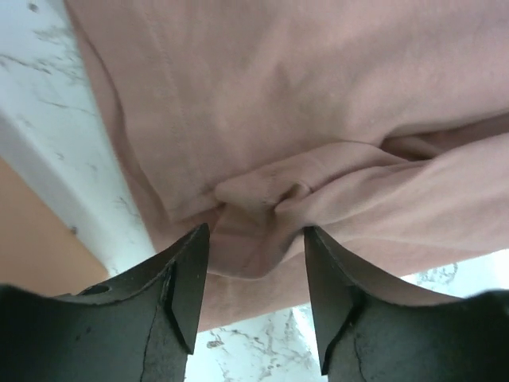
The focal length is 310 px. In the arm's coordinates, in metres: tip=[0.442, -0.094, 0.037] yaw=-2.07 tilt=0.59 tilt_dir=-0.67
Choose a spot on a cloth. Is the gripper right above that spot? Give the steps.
Cloth: at (262, 119)
Where the gripper would land: (253, 224)
Error right in the image ≈ 0.007 m
Error up in the image ≈ 0.050 m
Image right, in the arm's axes = (cos(yaw), sin(yaw)) = (cos(-2.07), sin(-2.07)) = (-0.479, -0.878)
Image up, in the arm's axes = (-sin(yaw), cos(yaw)) = (0.878, -0.479)
Move = error right × image right + error up × image up = 0.007 × (-0.479, -0.878) + 0.050 × (0.878, -0.479) = (0.041, -0.030) m
Target = tip + move = (0.442, -0.094) + (0.041, -0.030) = (0.483, -0.124) m
Distance to move = √(0.041² + (-0.030)²) = 0.051 m
Lined up (within 0.02 m)? 0.051 ≥ 0.02, so no
